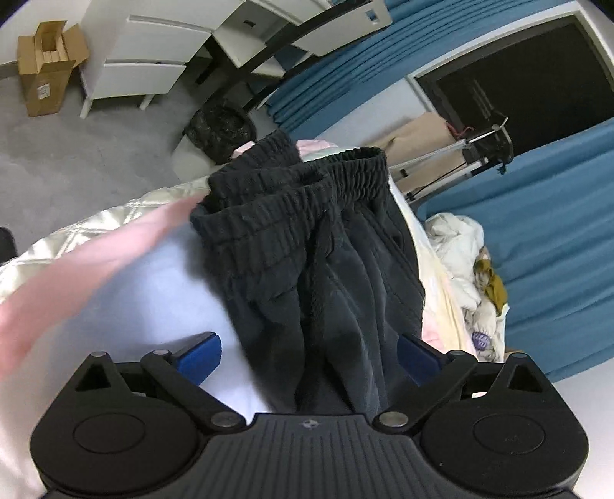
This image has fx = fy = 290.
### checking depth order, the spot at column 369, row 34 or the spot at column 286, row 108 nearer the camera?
The spot at column 369, row 34

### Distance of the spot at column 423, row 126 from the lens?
4.5 ft

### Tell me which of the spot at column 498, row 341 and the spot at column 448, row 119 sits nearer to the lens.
The spot at column 498, row 341

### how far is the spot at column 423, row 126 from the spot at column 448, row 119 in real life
0.9 ft

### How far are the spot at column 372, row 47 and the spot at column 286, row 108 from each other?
2.2 ft

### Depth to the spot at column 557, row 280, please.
4.5 ft

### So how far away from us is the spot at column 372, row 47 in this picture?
4.2 ft

